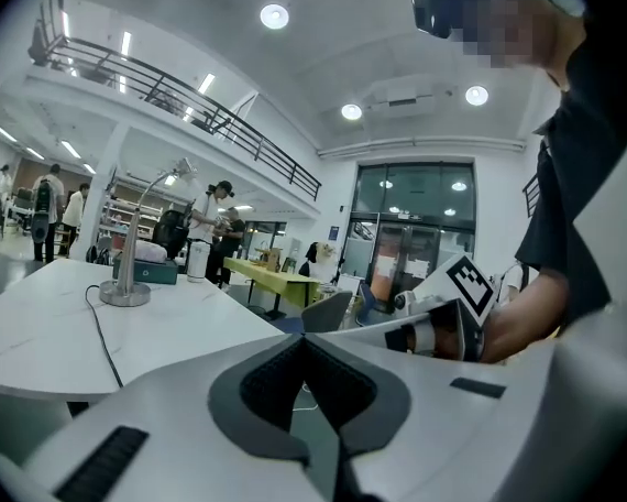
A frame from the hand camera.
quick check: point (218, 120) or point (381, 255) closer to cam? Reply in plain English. Looking at point (218, 120) and point (381, 255), what sits nearer the lens is point (218, 120).
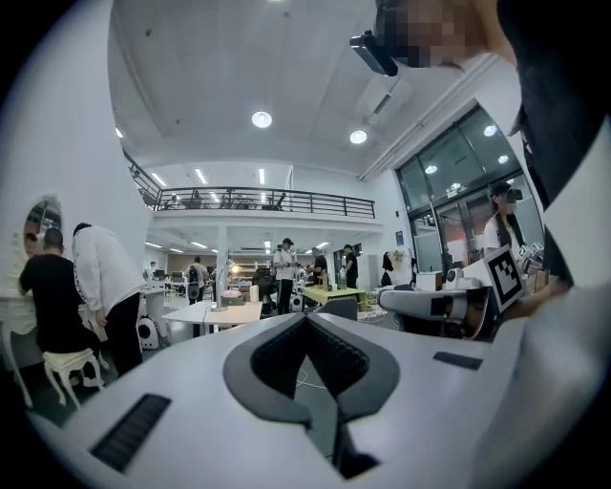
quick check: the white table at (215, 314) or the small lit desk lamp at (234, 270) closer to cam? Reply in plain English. Looking at the white table at (215, 314) and the small lit desk lamp at (234, 270), what sits nearer the lens is the white table.
